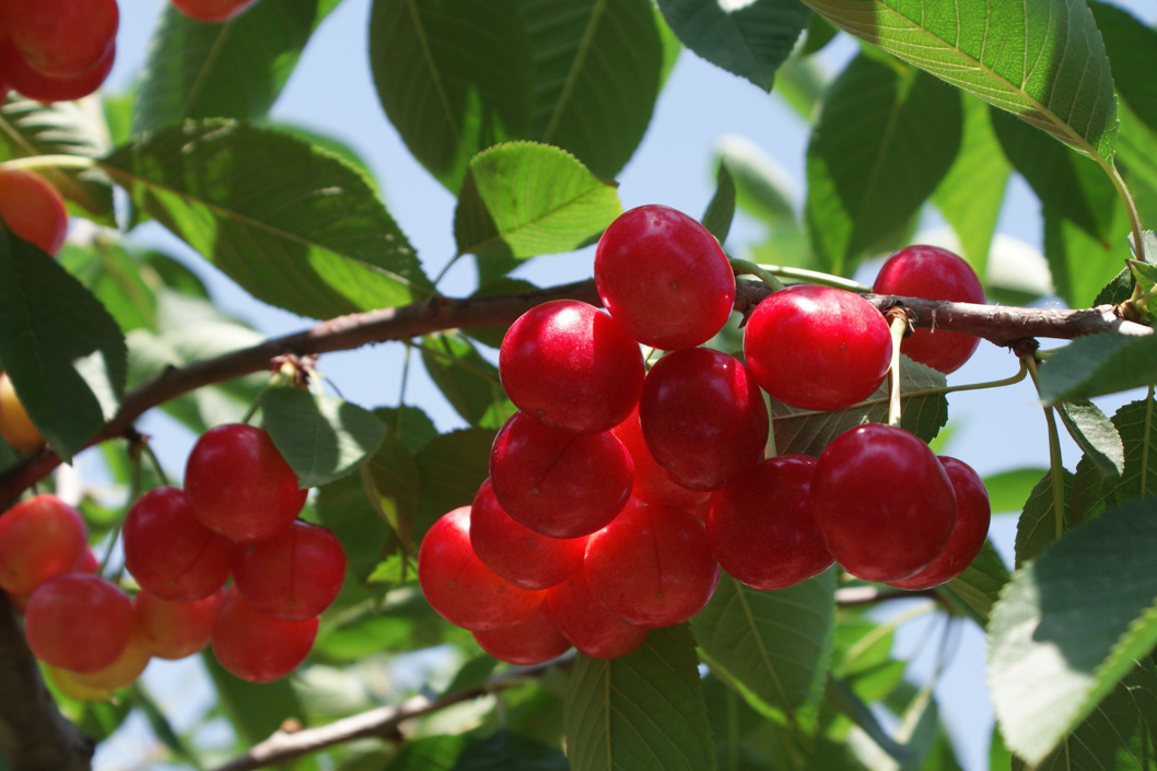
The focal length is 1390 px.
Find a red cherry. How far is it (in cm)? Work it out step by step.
Position in the image: (881, 503)
Opposite edges: (855, 428), (908, 576)
Size in pixels = sqrt((908 - 855)^2 + (576 - 428)^2) = 157 px
Physical size: about 1.9 cm
Distance from the camera = focal length * physical size / size in pixels = 1390 * 1.9 / 157 = 16.8 cm
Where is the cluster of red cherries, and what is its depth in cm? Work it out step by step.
Position in the image: (694, 453)
Opposite edges: (422, 551), (973, 347)
Size in pixels = sqrt((973 - 422)^2 + (551 - 347)^2) = 588 px
Physical size: about 7.7 cm
Distance from the camera = focal length * physical size / size in pixels = 1390 * 7.7 / 588 = 18.2 cm
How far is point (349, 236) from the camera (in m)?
0.258
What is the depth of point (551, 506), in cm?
18.5
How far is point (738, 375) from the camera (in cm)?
18.2
